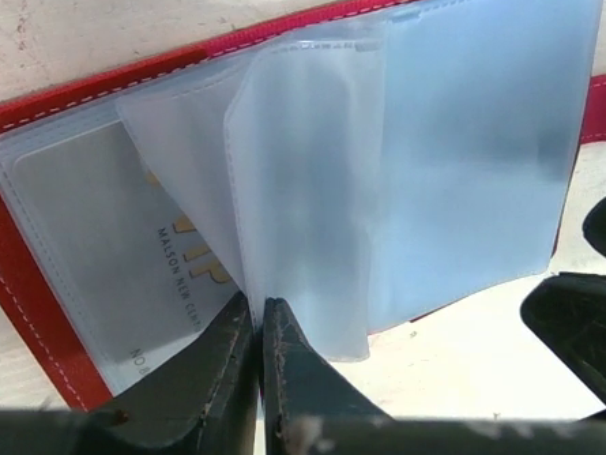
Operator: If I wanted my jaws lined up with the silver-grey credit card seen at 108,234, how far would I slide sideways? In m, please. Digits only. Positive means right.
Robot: -0.032
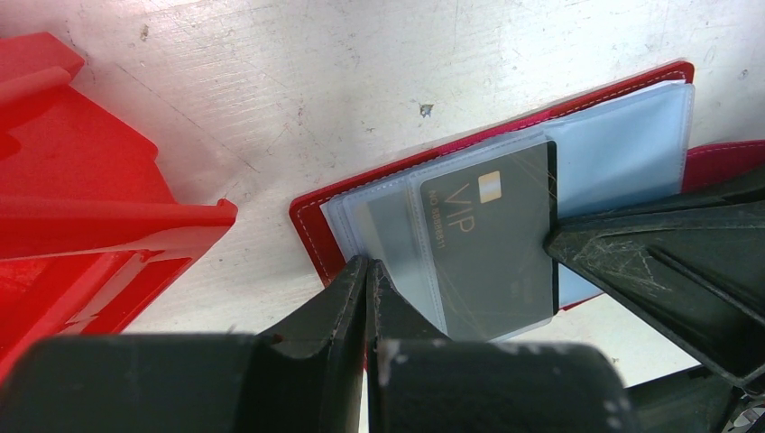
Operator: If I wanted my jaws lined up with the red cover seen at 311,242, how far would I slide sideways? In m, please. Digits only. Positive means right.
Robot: -0.021
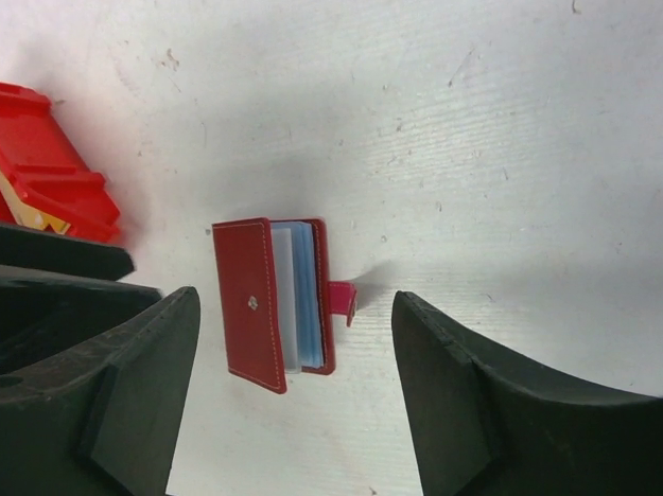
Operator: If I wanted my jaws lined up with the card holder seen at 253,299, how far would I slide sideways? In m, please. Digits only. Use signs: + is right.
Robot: -0.028
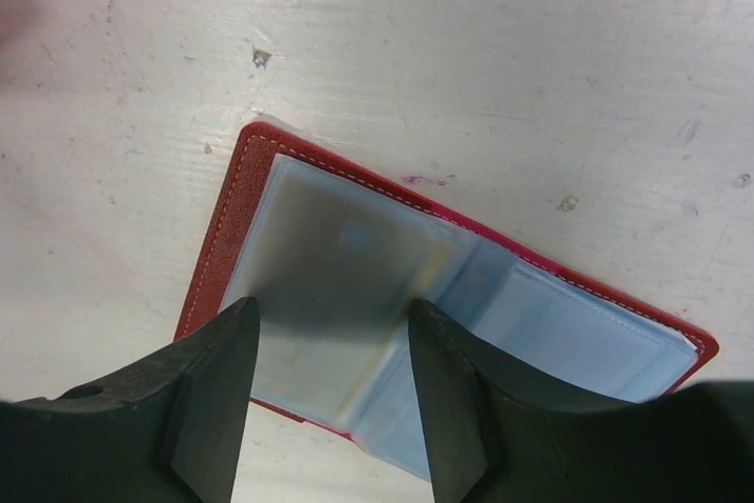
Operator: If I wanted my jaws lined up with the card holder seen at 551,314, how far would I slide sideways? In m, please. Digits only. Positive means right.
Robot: 0.068
